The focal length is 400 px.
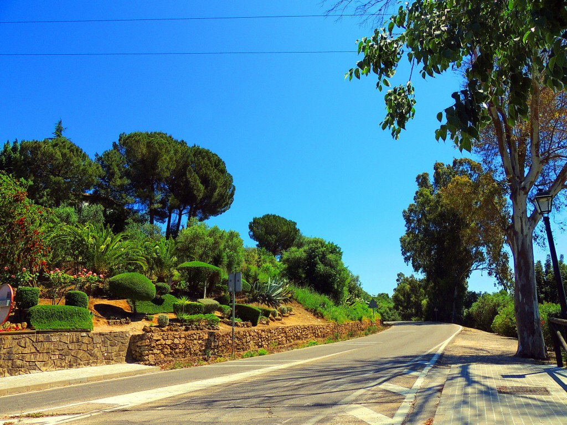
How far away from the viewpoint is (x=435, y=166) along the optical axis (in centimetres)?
5216

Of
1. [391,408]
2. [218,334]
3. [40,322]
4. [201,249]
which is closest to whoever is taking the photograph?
[391,408]

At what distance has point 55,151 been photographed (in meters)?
29.3

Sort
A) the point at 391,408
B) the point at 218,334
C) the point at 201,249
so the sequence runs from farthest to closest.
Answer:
the point at 201,249
the point at 218,334
the point at 391,408

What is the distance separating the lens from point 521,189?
13.7 meters

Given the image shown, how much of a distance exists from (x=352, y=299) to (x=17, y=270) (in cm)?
2852

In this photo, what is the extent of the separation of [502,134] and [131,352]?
14627mm

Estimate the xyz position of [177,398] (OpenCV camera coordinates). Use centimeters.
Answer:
(-192, 337, 732)

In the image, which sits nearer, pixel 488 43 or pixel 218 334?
pixel 488 43

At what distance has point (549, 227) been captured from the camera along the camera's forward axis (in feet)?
32.6

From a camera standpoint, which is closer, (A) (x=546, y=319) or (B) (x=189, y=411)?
(B) (x=189, y=411)

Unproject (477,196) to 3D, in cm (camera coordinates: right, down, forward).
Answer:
(774, -63, 1614)

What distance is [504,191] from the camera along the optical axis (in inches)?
625

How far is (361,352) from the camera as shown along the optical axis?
625 inches

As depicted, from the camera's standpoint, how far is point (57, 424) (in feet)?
18.1

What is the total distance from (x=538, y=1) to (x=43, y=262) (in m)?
14.7

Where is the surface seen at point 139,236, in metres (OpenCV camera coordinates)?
(-9.16, 1.49, 25.69)

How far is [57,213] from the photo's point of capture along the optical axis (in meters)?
23.6

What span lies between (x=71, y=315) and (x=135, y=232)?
13442 millimetres

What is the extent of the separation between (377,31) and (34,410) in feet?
26.7

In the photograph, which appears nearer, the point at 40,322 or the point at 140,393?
the point at 140,393

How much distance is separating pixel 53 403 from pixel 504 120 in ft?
50.0

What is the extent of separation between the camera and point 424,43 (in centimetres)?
437
